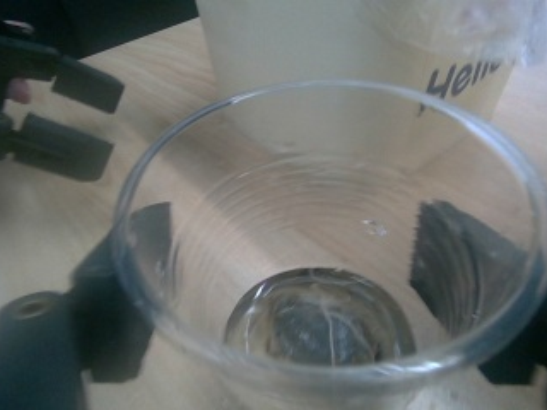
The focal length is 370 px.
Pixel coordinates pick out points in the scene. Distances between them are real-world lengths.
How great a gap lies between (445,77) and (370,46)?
0.045 metres

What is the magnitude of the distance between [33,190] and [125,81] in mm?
145

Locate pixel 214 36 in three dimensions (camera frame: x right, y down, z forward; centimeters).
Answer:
(-3.5, -9.9, 21.7)

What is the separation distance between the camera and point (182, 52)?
36.4 cm

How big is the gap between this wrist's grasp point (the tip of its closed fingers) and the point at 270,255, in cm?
6.1

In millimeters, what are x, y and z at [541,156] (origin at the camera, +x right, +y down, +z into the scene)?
(151, -28, 214)

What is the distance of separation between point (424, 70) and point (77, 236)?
0.190 m

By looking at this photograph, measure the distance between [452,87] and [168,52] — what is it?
0.930ft

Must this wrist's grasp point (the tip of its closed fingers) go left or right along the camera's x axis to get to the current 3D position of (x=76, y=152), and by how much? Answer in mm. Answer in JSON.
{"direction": "left", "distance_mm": 97}

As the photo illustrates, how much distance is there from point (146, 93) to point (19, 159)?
0.161m

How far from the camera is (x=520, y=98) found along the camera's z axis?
25.8 cm

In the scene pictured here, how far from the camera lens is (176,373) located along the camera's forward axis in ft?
0.456

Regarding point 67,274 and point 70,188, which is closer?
point 67,274

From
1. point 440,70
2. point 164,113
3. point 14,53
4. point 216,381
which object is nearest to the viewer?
point 216,381

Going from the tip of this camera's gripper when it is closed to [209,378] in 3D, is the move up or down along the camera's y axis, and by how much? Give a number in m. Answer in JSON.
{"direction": "down", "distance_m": 0.056}

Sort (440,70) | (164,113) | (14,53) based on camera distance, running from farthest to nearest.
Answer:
(164,113) → (14,53) → (440,70)

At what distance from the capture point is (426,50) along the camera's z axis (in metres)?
0.153

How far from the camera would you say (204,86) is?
0.308m

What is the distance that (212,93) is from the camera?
0.970 feet

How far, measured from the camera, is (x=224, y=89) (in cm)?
24.5

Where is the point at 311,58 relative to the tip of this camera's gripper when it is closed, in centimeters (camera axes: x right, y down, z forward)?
(1.3, -7.4, 5.9)

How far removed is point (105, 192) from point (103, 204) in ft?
0.034

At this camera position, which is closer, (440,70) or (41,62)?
(440,70)

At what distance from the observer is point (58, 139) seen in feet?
0.539

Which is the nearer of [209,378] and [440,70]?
[209,378]

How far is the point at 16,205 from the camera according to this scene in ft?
0.709

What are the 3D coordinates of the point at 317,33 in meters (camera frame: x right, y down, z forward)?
(0.019, -0.075, 0.162)
